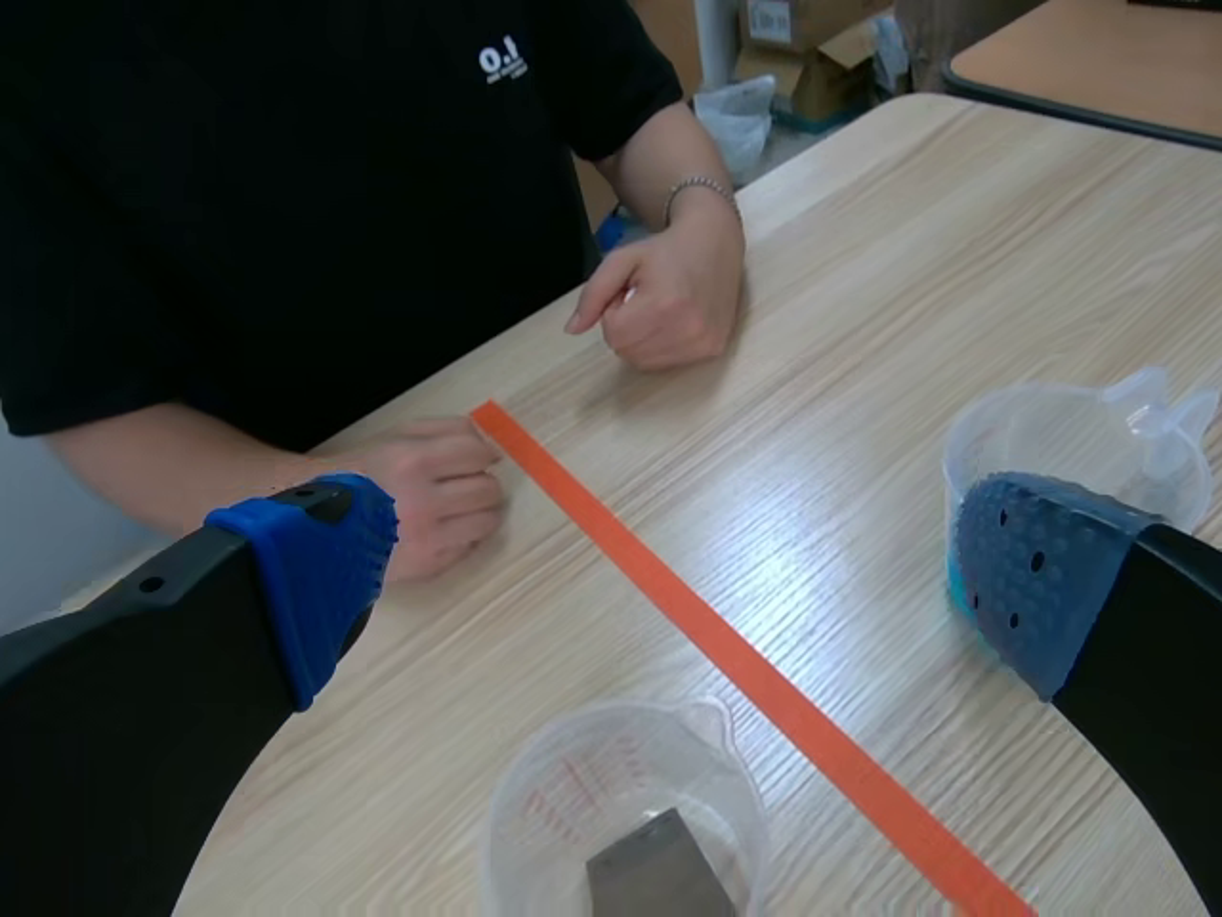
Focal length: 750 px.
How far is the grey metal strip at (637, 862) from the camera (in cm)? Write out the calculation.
Real size ≈ 4.9 cm
Opposite edges: (587, 862), (707, 862)
Apparent size = 707 - 587 = 120 px
Depth = focal length × real size / apparent size = 750 × 4.9 / 120 = 30.6 cm
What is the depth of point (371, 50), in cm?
47.2
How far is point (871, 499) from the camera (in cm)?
40.8
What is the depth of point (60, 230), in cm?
42.8
